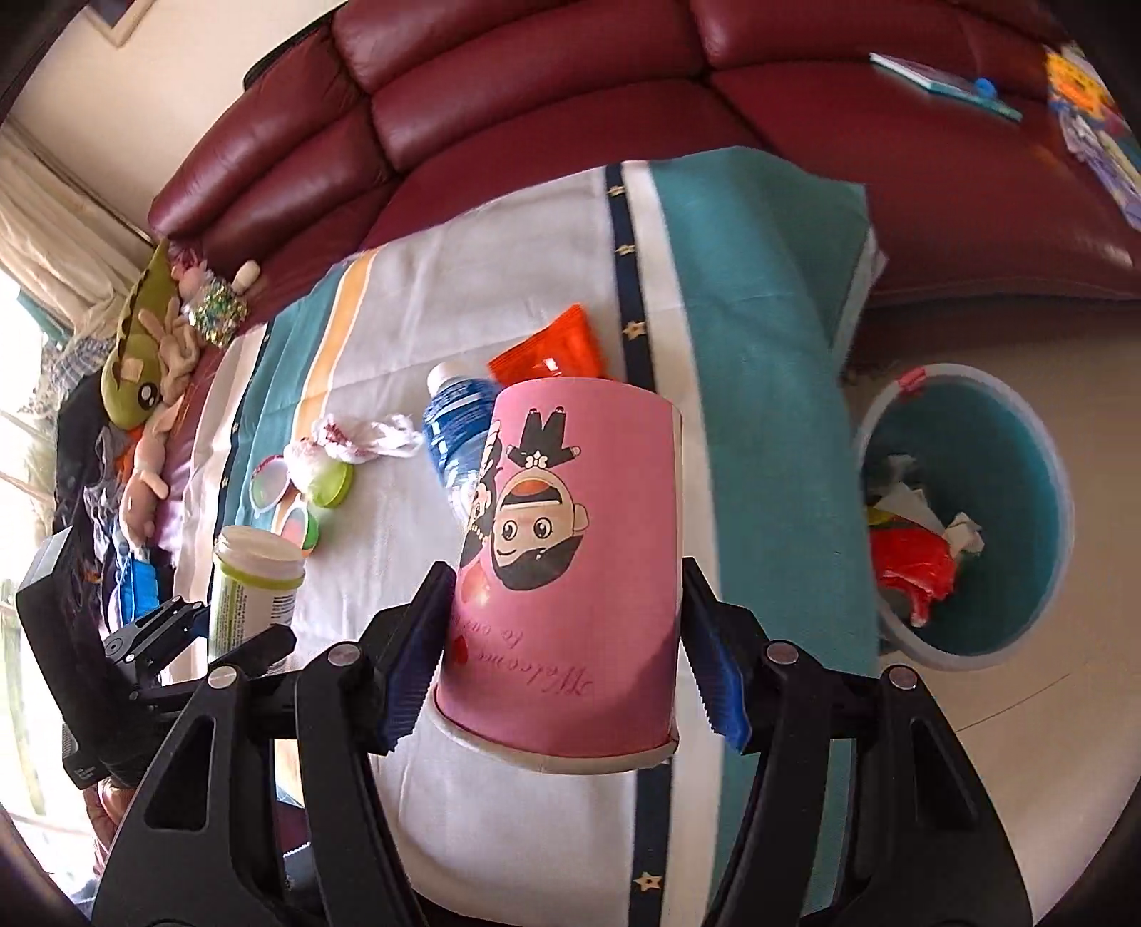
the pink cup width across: 5.3 cm.
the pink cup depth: 8.4 cm.
